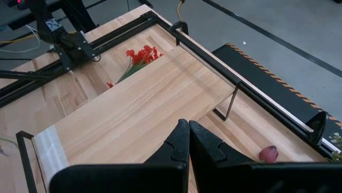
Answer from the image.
How much up or down, in end-effector terms, separates the jaws' aim from the dark maroon bud near column 268, row 154 (cm)? Roughly is fine. Number only. Use signs: + is up.
-22

Report the distance the dark maroon bud near column 268, row 154 lies ahead of the fingertips along the gripper's heading. (in cm) Roughly is fine. Number only.
24

